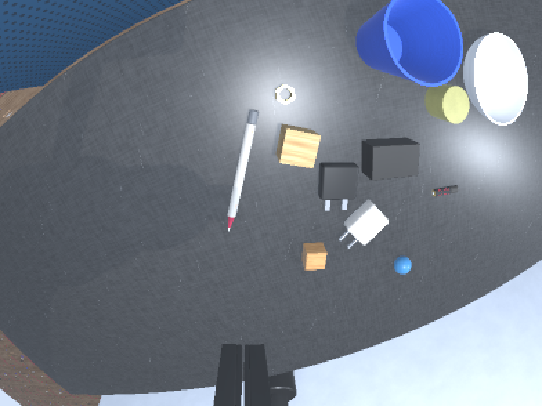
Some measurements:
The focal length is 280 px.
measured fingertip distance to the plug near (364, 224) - 27.1 centimetres
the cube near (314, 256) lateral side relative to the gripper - right
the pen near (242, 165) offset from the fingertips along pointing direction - 22.9 centimetres
